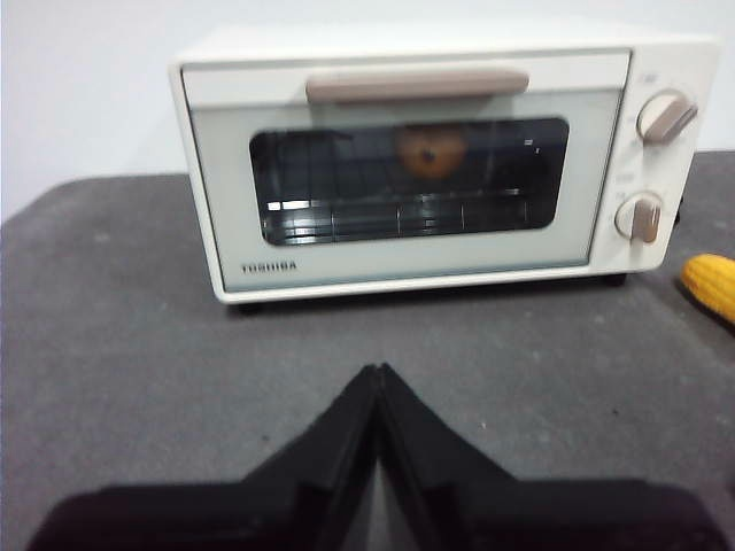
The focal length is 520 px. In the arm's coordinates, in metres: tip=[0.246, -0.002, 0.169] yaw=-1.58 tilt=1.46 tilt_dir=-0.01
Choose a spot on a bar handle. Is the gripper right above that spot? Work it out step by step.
Bar handle: at (416, 84)
Spot straight below the gripper: below the picture
Offset right in the picture ≈ 0.024 m
Offset up in the picture ≈ 0.235 m
Picture right, in the arm's axes = (cos(yaw), sin(yaw)) = (cos(-1.58), sin(-1.58)) = (-0.009, -1.000)
Picture up, in the arm's axes = (-sin(yaw), cos(yaw)) = (1.000, -0.009)
Move = offset right × picture right + offset up × picture up = 0.024 × (-0.009, -1.000) + 0.235 × (1.000, -0.009) = (0.235, -0.026) m
Target = tip + move = (0.246, -0.002) + (0.235, -0.026) = (0.481, -0.028) m
Distance to move = √(0.235² + (-0.026)²) = 0.236 m
Lined up (within 0.02 m)? 0.236 ≥ 0.02, so no
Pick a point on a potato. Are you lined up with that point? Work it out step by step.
Potato: at (431, 150)
Spot straight below the gripper: below the picture
Offset right in the picture ≈ 0.038 m
Offset up in the picture ≈ 0.266 m
Picture right, in the arm's axes = (cos(yaw), sin(yaw)) = (cos(-1.58), sin(-1.58)) = (-0.009, -1.000)
Picture up, in the arm's axes = (-sin(yaw), cos(yaw)) = (1.000, -0.009)
Move = offset right × picture right + offset up × picture up = 0.038 × (-0.009, -1.000) + 0.266 × (1.000, -0.009) = (0.266, -0.040) m
Target = tip + move = (0.246, -0.002) + (0.266, -0.040) = (0.512, -0.042) m
Distance to move = √(0.266² + (-0.040)²) = 0.269 m
Lined up (within 0.02 m)? 0.269 ≥ 0.02, so no
